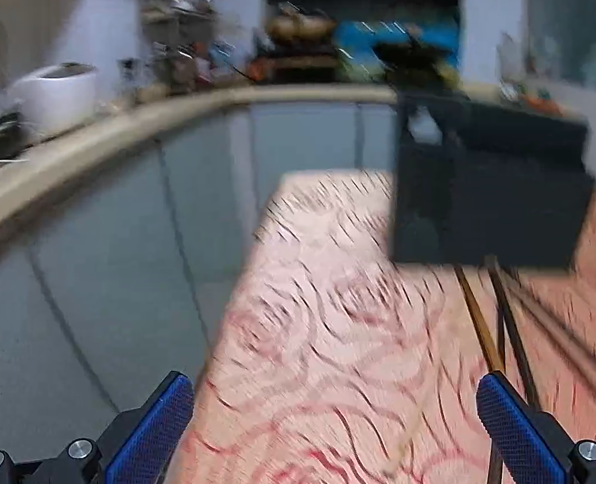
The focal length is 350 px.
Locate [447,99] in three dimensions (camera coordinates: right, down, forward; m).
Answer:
(0.117, -0.118, 0.253)

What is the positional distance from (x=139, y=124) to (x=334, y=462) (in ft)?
2.342

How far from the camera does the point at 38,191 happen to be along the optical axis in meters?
0.416

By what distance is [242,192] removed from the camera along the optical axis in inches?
51.47

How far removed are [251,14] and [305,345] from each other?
5.586ft

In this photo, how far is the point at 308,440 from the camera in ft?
0.596

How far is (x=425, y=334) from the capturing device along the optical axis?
252mm

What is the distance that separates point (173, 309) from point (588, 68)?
4.881 feet

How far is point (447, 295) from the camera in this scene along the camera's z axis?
291mm

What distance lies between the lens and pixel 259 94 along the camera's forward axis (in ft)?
3.658

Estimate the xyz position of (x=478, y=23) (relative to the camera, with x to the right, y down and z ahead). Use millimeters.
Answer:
(800, -1061, 1274)

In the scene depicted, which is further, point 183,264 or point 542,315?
point 183,264

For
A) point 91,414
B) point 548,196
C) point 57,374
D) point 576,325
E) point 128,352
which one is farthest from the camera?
point 128,352

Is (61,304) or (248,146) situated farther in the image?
(248,146)

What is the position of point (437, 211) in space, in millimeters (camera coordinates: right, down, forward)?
(125, -29, 301)

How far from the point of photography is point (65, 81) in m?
0.726

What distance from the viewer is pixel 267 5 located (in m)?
1.421

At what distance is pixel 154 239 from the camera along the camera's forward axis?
2.542ft

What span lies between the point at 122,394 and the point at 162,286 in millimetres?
285

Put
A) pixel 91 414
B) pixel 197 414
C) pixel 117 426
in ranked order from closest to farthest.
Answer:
pixel 117 426 < pixel 197 414 < pixel 91 414

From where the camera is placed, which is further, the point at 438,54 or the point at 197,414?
the point at 438,54

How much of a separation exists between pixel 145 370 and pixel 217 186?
24.96 inches

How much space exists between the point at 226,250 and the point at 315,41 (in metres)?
0.849
